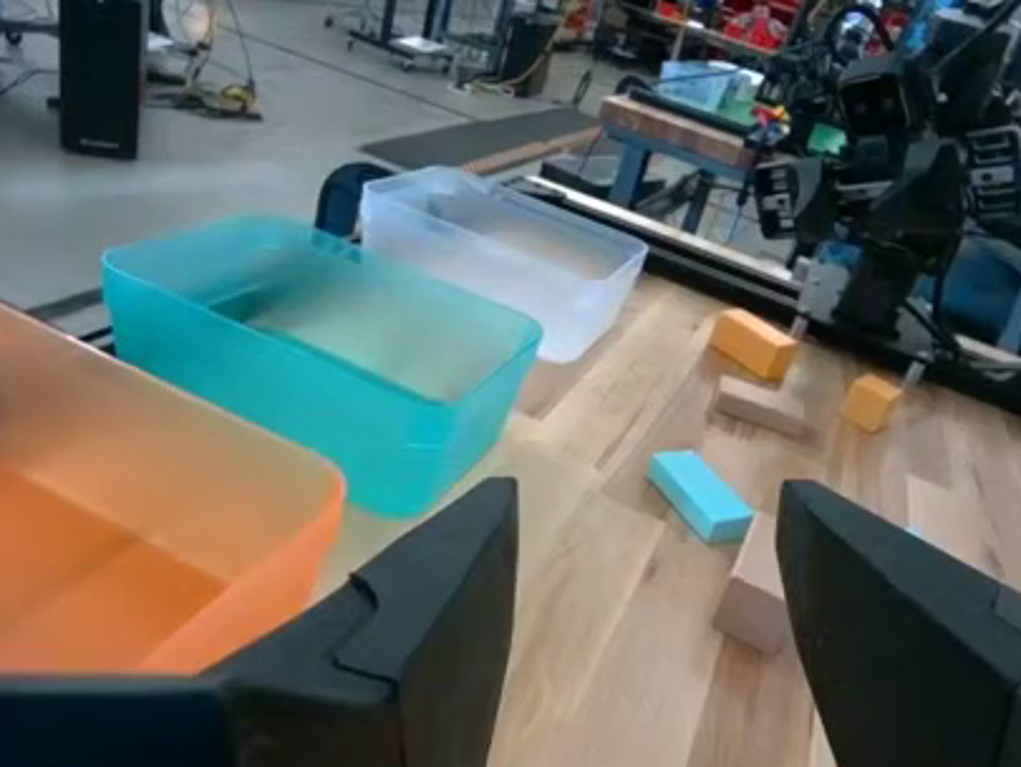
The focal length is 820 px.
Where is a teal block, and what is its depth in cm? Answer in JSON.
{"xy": [702, 498], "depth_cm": 42.8}
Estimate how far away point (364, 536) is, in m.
0.352
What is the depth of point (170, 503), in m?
0.310
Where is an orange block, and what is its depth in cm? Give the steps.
Position in the image: (747, 341)
Edge pixels: (716, 322), (787, 365)
Span in the image = √((787 - 716)² + (365 - 322)²) = 83 px
Actual span ≈ 6.7 cm
Distance = focal length · actual span / span in the image = 820 · 6.7 / 83 = 66.2 cm
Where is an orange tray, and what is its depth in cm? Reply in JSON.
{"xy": [46, 521], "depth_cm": 30.8}
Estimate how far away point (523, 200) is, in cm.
66.0
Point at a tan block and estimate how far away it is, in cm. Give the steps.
Position in the image: (765, 407)
Edge pixels: (719, 391), (805, 420)
Span in the image = √((805 - 719)² + (420 - 391)²) = 91 px
Actual span ≈ 6.3 cm
Distance = focal length · actual span / span in the image = 820 · 6.3 / 91 = 56.8 cm
